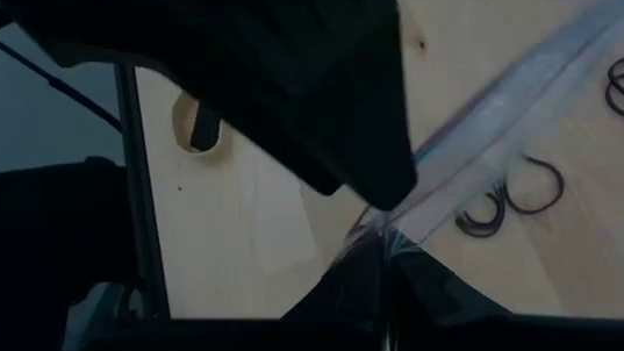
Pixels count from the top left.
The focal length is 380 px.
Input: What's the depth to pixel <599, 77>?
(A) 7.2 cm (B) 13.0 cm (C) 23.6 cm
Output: C
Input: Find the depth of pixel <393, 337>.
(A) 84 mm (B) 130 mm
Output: A
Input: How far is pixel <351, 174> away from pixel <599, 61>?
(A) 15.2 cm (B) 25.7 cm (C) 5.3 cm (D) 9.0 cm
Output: B
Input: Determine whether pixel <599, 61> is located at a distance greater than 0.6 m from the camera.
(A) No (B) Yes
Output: A
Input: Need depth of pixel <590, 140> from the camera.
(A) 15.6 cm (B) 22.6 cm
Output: B
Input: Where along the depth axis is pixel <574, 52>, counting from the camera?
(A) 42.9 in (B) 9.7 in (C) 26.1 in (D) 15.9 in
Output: B
